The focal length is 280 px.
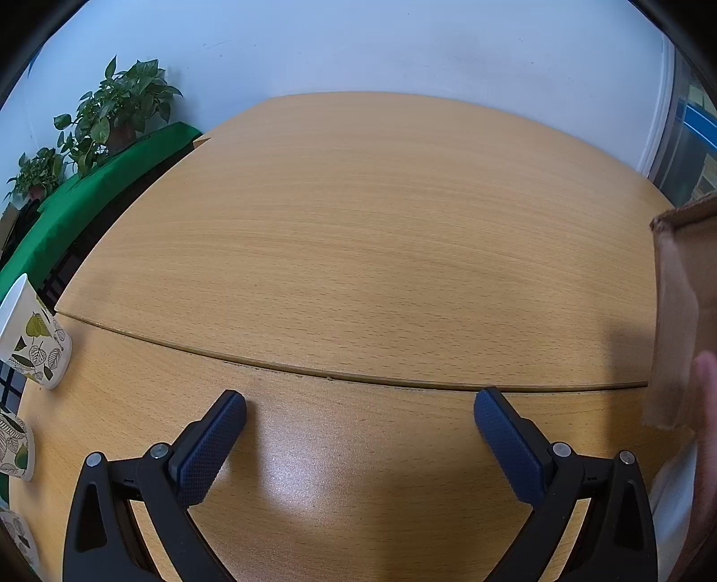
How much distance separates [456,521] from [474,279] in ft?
0.423

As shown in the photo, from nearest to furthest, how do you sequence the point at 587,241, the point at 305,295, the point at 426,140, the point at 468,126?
the point at 305,295
the point at 587,241
the point at 426,140
the point at 468,126

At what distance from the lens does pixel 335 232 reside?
0.179 metres

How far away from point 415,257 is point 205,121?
3.178 ft

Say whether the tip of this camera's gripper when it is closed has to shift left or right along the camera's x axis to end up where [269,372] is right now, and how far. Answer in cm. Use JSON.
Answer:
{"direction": "left", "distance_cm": 4.2}

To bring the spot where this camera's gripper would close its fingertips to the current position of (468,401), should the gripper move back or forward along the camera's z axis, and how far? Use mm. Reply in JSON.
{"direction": "back", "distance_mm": 19}

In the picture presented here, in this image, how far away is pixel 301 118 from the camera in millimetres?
380

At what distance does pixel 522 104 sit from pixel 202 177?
83.4 cm

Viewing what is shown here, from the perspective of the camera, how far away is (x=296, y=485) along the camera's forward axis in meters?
0.092

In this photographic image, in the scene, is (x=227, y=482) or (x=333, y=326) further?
(x=333, y=326)

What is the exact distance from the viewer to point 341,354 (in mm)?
127

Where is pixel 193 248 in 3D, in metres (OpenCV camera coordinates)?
(-0.124, -0.047, 0.178)

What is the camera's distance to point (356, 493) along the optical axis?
91 mm

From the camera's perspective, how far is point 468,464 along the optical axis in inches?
3.73

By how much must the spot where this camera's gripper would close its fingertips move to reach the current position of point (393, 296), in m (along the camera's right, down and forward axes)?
(0.019, -0.042, 0.016)

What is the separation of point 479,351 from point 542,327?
4.7cm

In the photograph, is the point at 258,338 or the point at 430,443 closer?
the point at 430,443

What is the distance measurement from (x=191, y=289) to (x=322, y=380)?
0.106 meters

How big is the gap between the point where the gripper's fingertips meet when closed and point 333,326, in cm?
3.0

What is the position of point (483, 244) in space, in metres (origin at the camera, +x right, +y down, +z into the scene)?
(0.086, -0.046, 0.172)

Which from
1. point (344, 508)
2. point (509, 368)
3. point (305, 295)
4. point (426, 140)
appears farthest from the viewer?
point (426, 140)

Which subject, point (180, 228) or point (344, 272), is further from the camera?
point (180, 228)

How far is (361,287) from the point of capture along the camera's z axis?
0.150 m

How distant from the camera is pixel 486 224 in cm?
18.6

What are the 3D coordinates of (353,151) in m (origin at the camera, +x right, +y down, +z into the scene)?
(-0.006, -0.175, 0.267)

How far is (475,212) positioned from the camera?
195 millimetres
